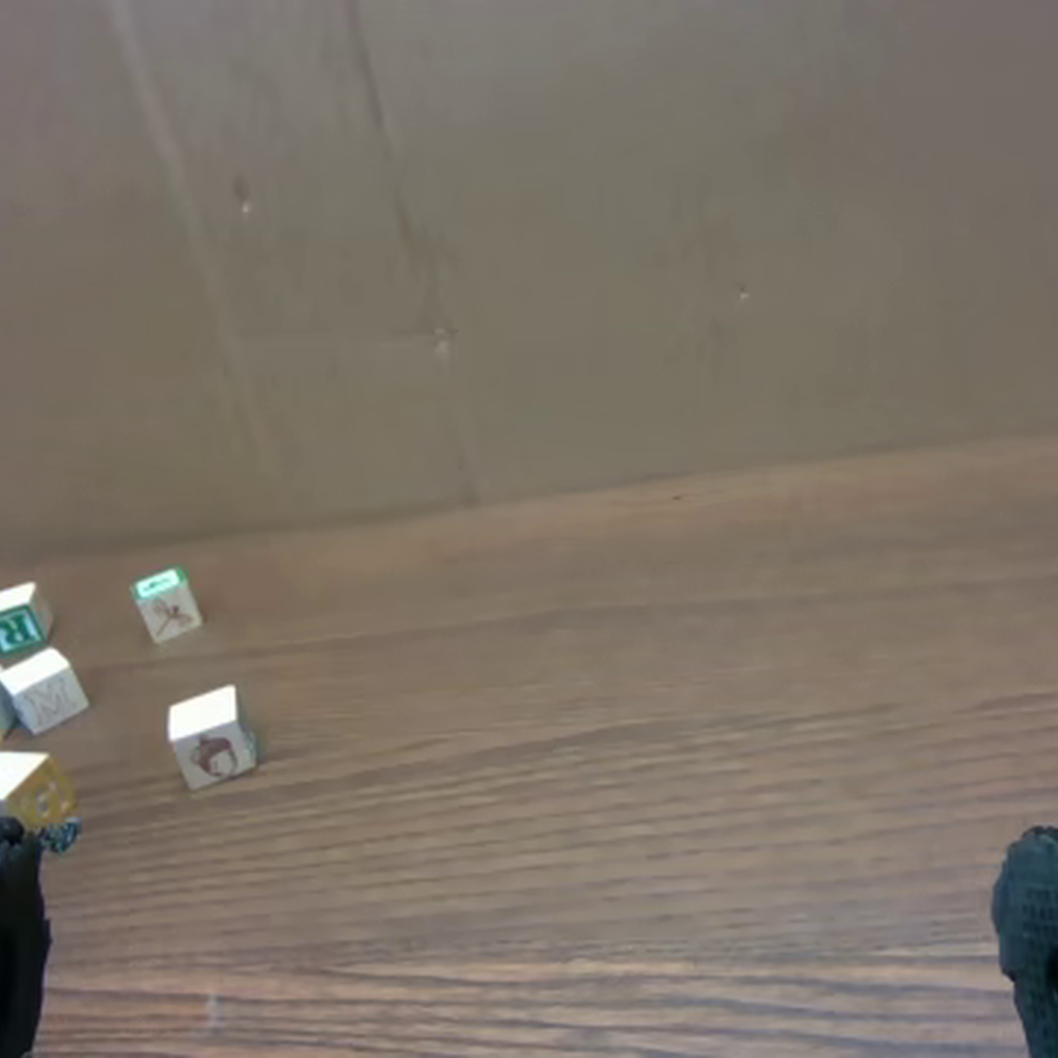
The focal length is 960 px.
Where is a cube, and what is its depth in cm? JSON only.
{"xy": [216, 747], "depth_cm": 42.1}
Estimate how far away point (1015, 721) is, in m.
0.360
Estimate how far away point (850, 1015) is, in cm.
26.8
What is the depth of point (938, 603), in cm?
43.7
